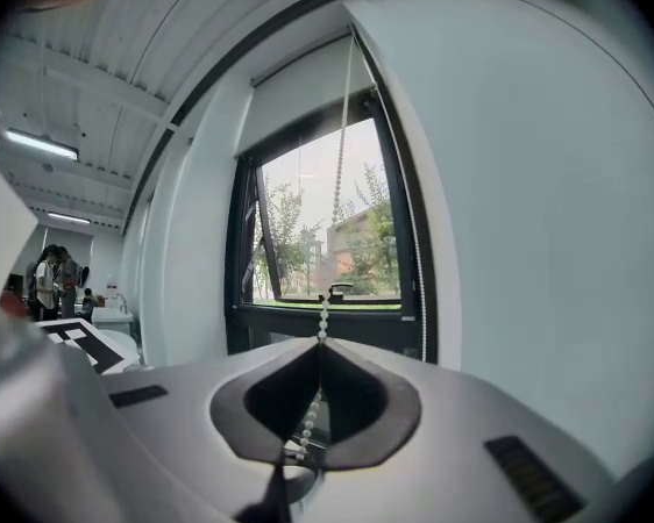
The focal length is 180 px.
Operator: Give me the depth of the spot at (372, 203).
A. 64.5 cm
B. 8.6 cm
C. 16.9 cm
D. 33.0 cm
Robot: A.
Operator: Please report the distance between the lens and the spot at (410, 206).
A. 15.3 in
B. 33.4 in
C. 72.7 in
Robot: A.
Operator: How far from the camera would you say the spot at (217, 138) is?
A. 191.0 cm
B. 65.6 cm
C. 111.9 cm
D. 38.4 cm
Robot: B.
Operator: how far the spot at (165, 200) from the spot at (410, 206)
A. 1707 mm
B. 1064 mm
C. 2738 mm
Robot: A.
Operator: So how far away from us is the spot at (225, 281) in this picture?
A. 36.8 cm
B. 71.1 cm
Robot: B.
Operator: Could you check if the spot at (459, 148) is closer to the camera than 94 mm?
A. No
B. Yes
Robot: A.
